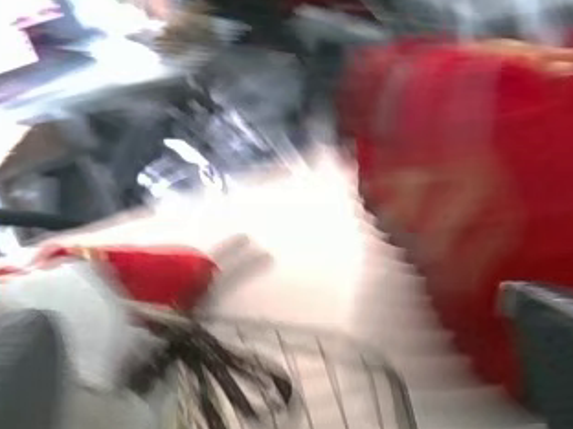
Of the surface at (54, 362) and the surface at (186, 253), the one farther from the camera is the surface at (186, 253).
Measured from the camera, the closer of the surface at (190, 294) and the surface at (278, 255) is the surface at (190, 294).
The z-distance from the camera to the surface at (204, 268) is 0.47 m.
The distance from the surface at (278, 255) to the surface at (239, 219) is 0.09 m.
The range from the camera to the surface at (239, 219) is 0.60 m.
